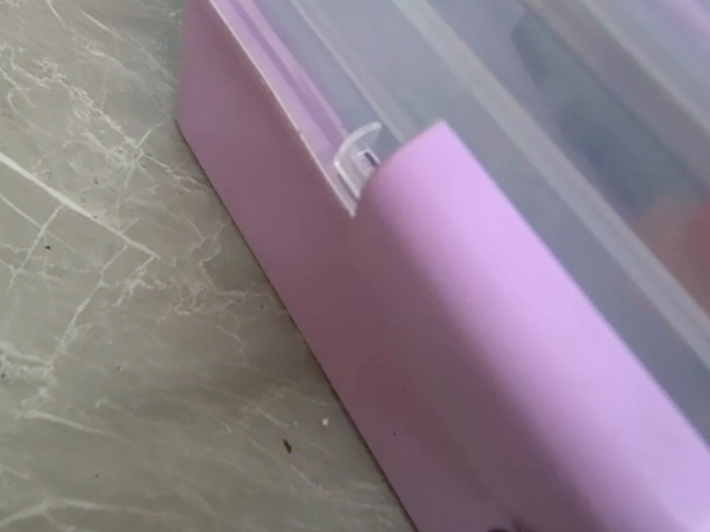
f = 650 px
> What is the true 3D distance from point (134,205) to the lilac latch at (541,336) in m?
The direct distance between point (134,205) and the lilac latch at (541,336) works out to 0.139 meters.
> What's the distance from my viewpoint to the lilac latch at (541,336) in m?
Looking through the camera, the lilac latch at (541,336) is about 0.088 meters away.
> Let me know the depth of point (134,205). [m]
The camera is separated from point (134,205) by 0.190 meters.
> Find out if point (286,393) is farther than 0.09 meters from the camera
Yes.
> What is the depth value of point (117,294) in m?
Along the camera's viewing axis, point (117,294) is 0.176 meters out.
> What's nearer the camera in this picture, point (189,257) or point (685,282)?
Point (189,257) and point (685,282) differ in depth, and the closer of them is point (685,282).
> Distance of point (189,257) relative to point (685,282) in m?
From point (685,282) to point (189,257) it is 0.129 meters.
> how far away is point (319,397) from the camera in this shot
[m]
Point (319,397) appears at a camera distance of 0.183 meters.
